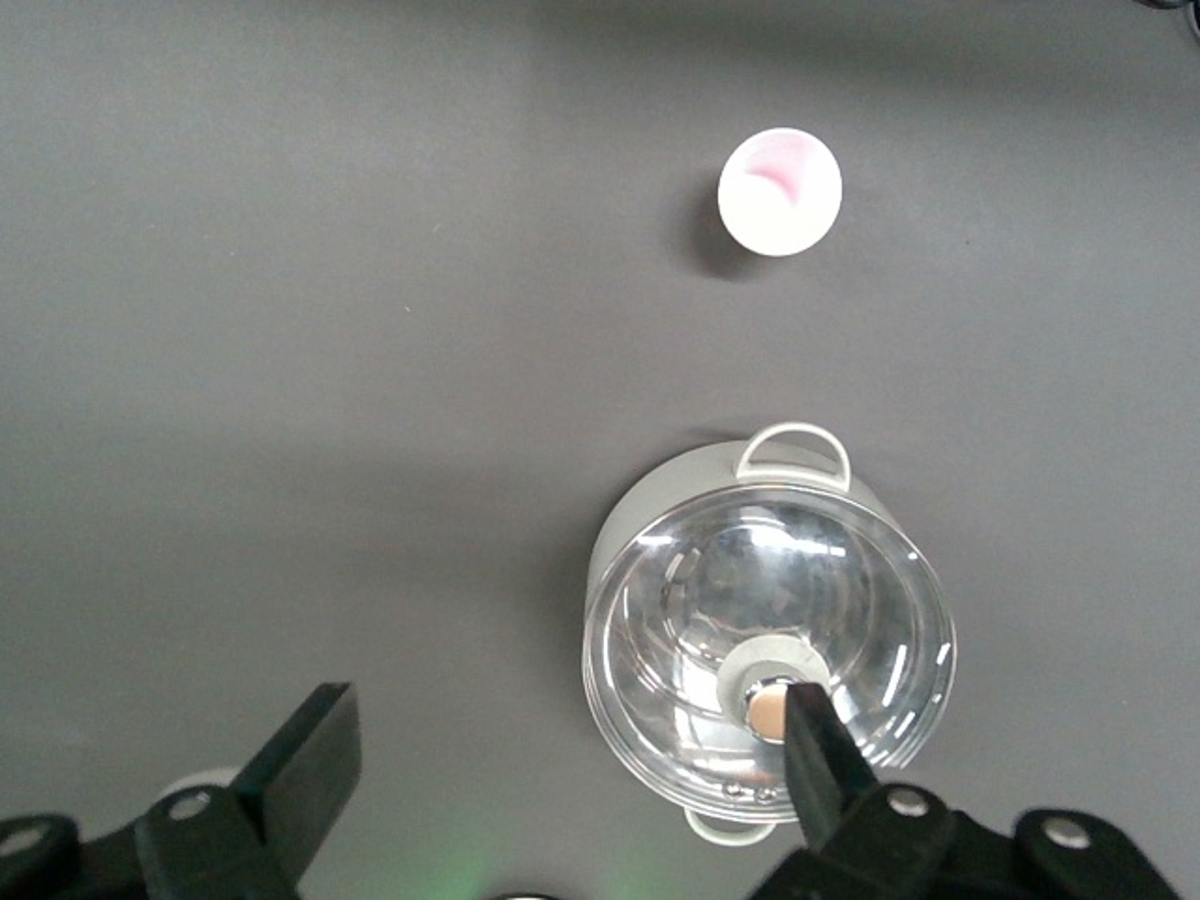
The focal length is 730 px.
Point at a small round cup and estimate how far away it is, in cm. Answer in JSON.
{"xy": [779, 194], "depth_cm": 52.8}
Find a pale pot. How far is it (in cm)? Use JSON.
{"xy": [644, 507], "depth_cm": 49.5}
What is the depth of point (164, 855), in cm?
9.7
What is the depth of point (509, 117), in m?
0.53
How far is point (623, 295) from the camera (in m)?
0.55
